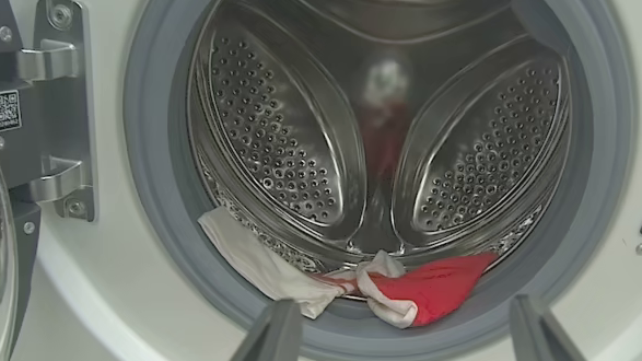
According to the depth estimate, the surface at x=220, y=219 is 41.2 centimetres from the camera.
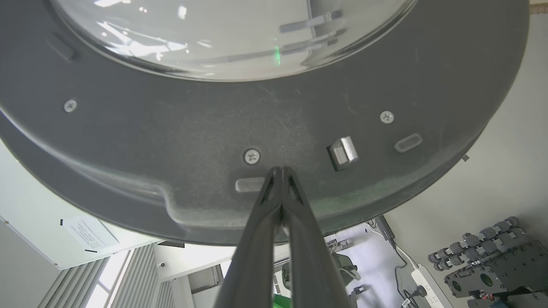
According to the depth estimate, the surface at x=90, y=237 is 46.4 centimetres from the camera.
